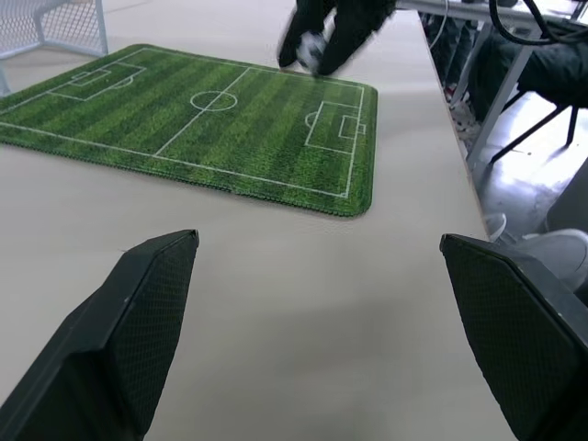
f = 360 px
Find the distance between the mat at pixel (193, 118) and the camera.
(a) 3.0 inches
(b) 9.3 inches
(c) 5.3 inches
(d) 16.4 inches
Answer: b
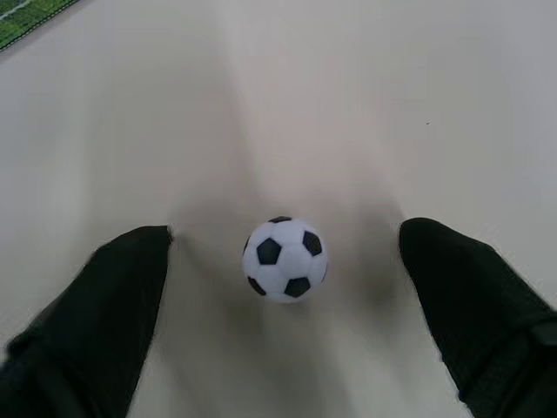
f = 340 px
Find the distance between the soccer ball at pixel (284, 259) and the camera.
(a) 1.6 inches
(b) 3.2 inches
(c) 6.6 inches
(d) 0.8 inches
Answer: b
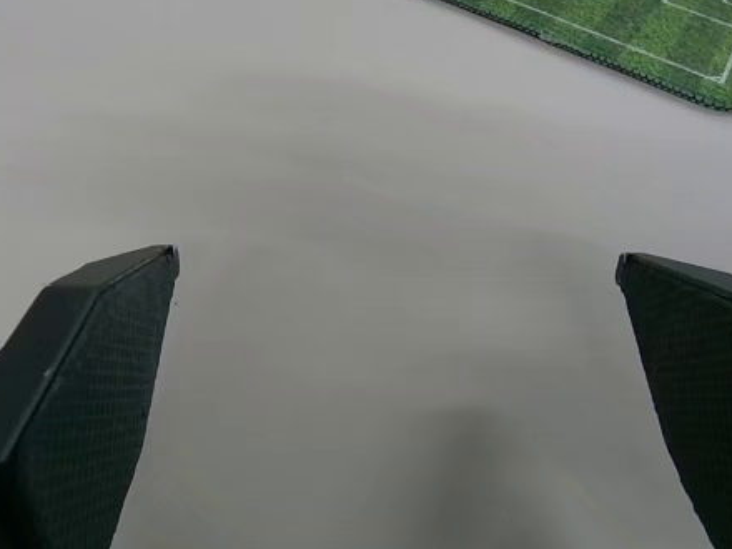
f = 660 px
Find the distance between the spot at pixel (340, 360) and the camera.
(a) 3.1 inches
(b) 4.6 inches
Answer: b
